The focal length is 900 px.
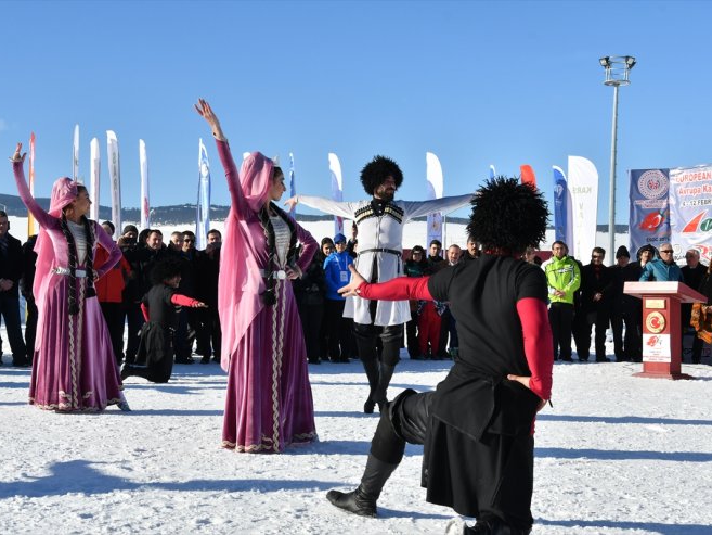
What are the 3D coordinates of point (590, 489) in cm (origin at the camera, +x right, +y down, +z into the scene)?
(130, 123, 498)

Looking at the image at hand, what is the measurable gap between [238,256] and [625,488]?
9.47ft

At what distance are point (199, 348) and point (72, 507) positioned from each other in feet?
29.4

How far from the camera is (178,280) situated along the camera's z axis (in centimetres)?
974

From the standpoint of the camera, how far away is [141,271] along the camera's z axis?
12.4 m

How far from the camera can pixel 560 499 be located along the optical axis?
473cm

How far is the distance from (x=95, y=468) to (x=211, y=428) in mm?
1614

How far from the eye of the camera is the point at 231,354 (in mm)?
6047

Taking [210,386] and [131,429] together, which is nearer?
[131,429]

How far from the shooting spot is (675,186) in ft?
54.5

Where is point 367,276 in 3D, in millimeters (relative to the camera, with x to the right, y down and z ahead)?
(99, 72, 7441)

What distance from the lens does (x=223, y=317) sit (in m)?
6.22

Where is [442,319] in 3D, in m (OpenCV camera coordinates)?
(1.43, 0.86, 14.79)

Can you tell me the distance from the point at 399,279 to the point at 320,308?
376 inches

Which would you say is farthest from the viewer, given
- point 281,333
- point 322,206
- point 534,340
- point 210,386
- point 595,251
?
point 595,251

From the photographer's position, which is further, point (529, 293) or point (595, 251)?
point (595, 251)

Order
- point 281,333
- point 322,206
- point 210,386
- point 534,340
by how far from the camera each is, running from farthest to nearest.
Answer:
point 210,386 → point 322,206 → point 281,333 → point 534,340

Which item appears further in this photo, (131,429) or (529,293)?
(131,429)

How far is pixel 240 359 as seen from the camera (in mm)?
5997

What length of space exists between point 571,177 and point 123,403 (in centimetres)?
1433

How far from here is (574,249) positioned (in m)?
20.0

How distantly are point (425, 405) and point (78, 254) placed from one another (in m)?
4.68

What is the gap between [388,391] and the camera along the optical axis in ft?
31.1
